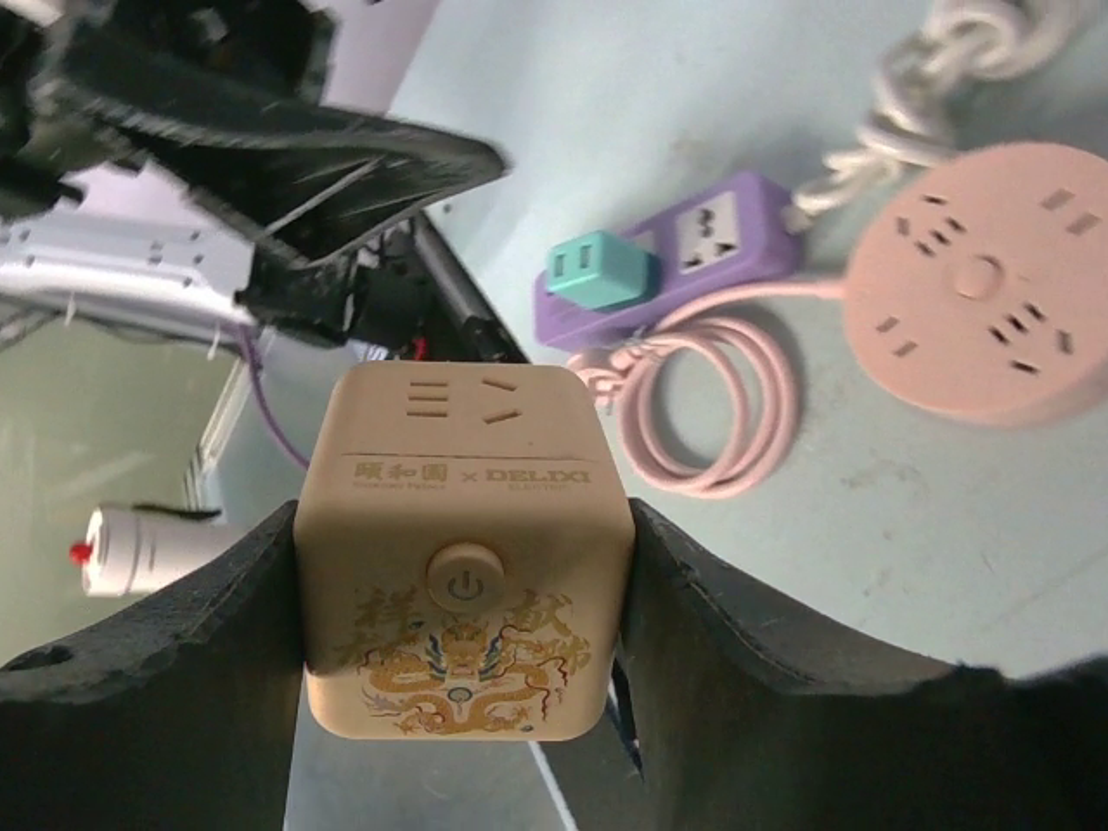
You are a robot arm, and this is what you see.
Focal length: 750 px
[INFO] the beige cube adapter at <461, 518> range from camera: 11 centimeters
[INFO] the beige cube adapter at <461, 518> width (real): 5 centimeters
